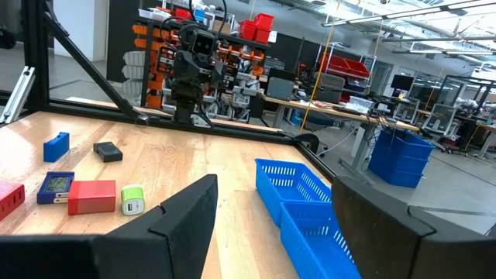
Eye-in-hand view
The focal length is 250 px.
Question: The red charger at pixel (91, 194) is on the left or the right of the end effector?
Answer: left

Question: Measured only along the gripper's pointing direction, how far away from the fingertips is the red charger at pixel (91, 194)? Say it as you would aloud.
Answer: nineteen centimetres

